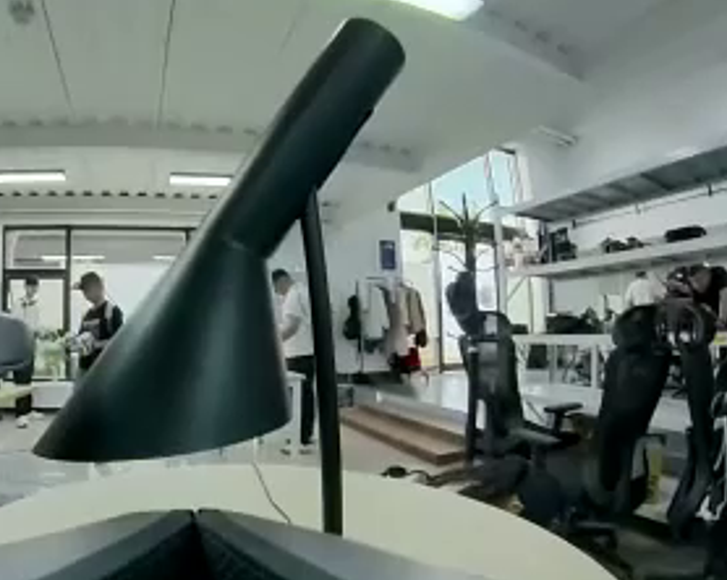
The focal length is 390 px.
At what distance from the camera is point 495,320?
2.017m

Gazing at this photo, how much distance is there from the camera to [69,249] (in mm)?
3173

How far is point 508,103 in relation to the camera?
115.46 inches

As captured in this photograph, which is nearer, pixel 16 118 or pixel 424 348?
pixel 16 118

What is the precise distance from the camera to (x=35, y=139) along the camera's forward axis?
214.5 centimetres

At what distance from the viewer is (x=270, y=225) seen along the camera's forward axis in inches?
8.18

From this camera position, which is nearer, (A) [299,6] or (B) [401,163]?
(A) [299,6]

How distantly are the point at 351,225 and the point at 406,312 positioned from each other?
1211mm

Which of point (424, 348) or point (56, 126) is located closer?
point (56, 126)

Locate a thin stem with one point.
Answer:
[322, 364]

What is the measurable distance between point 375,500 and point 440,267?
4.573 meters

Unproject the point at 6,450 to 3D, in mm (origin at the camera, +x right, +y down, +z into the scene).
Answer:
(-2522, 1215, 1933)

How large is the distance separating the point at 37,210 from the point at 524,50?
13.887 feet

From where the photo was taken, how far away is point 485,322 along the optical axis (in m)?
1.958

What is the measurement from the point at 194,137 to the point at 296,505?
292.2 centimetres

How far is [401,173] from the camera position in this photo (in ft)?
12.515

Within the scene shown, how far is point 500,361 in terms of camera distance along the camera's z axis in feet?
6.332

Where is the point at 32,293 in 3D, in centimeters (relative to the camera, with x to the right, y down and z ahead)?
(-316.9, -1.5, 293.2)
